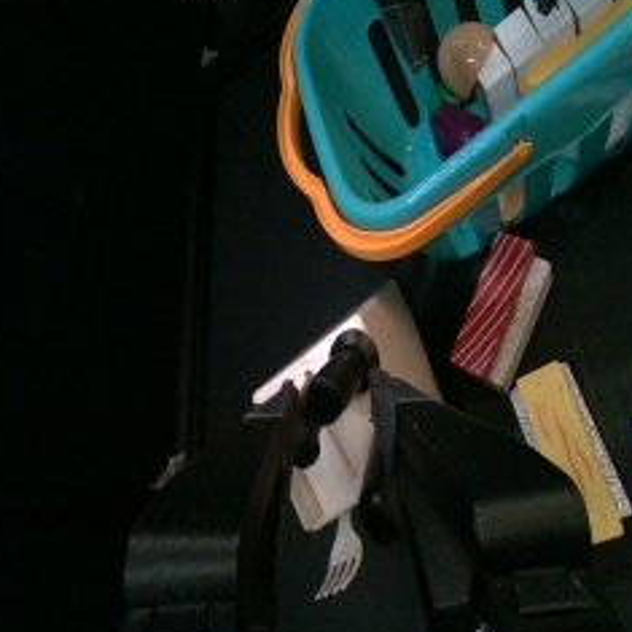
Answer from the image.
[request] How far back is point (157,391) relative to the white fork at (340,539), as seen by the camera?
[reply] 16.4 cm.
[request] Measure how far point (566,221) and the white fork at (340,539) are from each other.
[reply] 22.5 cm.
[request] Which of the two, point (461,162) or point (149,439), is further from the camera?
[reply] Point (149,439).
